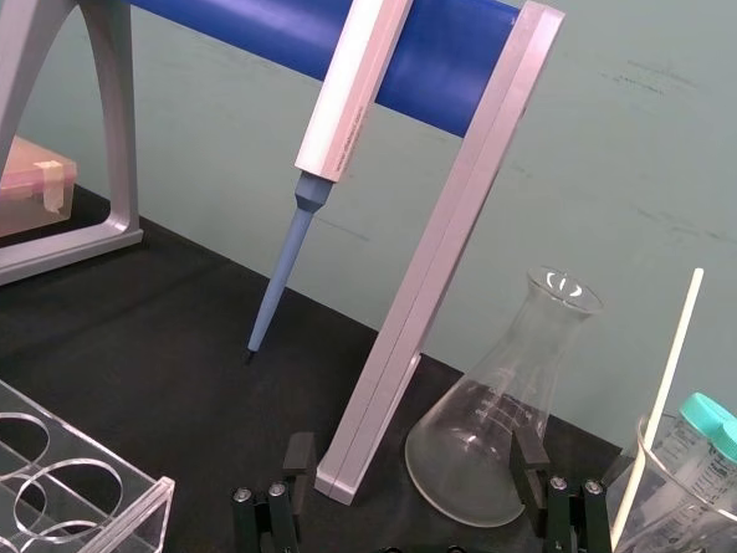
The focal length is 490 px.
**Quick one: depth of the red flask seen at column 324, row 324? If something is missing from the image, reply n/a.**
n/a

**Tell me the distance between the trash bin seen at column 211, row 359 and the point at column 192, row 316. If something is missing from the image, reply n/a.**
n/a

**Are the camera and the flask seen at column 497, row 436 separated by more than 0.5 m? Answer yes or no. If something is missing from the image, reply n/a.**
No

